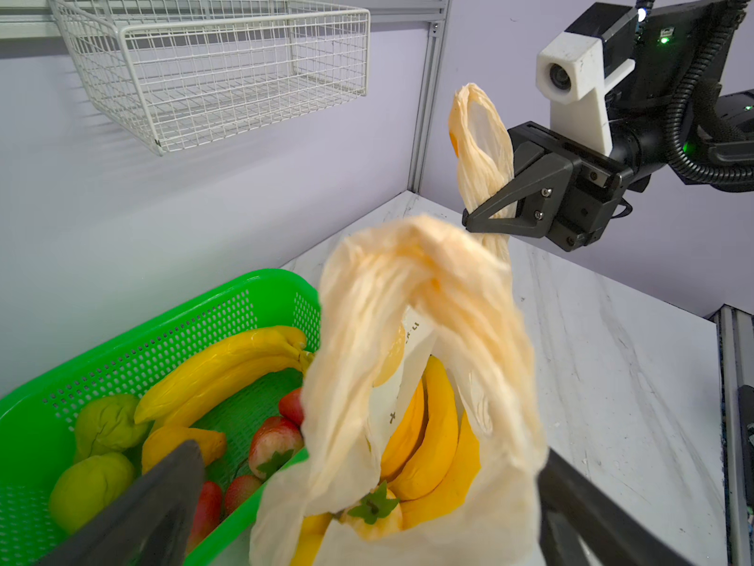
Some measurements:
Give the end-effector-frame move to the yellow banana located at (426, 468), all three parts. Answer in centimetres. Use signs: + is right and up and forward.
Answer: [5.4, -17.1, 11.4]
am i left of the green basket located at (11, 456)
(Y/N)
Answer: N.
How much farther forward along the tool axis is the green basket located at (11, 456) than the fingertips in centimetres?
Answer: 14.9
